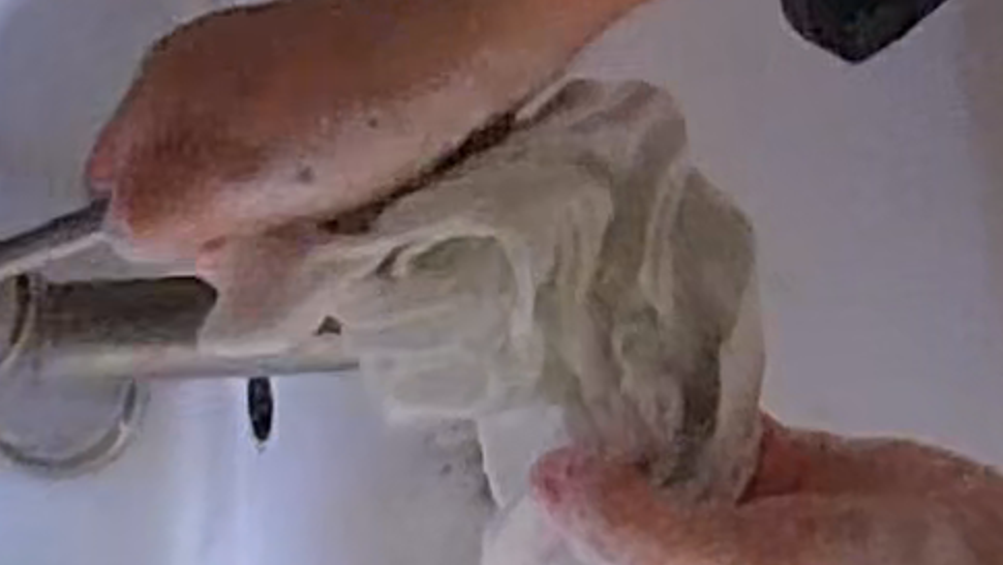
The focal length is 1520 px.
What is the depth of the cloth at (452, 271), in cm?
37.2
